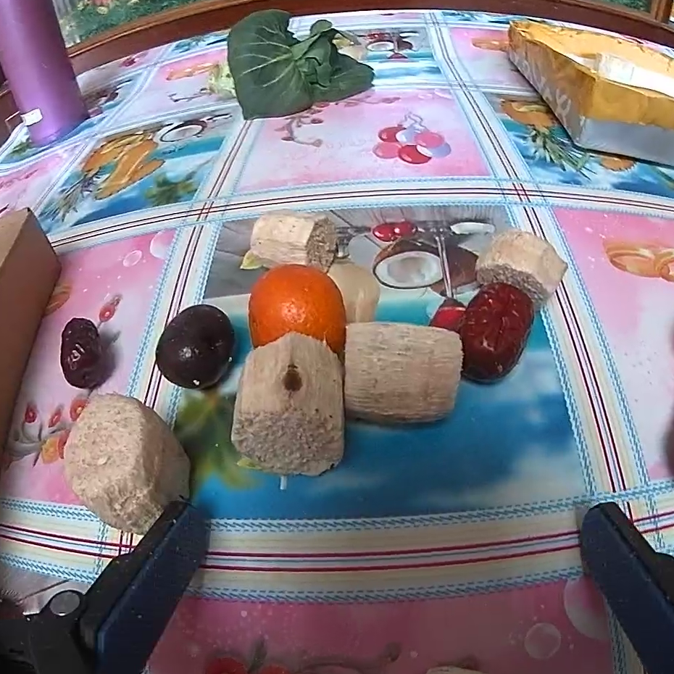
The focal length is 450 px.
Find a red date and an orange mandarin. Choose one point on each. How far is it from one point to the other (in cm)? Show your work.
Red date: at (496, 330), depth ~ 12.6 cm
Orange mandarin: at (297, 308), depth ~ 11.6 cm
Gap in the image plane ~ 5.5 cm
Depth gap = 12.6 - 11.6 = 1.0 cm
Straight-line distance = sqrt(gap in the image plane**2 + depth gap**2) = sqrt(5.5**2 + 1.0**2) = 5.6 cm
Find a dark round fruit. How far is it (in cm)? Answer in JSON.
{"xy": [196, 355], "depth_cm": 12.4}
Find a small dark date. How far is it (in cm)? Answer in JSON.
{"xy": [83, 351], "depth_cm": 12.6}
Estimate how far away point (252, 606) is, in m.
0.100
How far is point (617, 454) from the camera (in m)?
0.123
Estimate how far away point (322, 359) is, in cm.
11.0
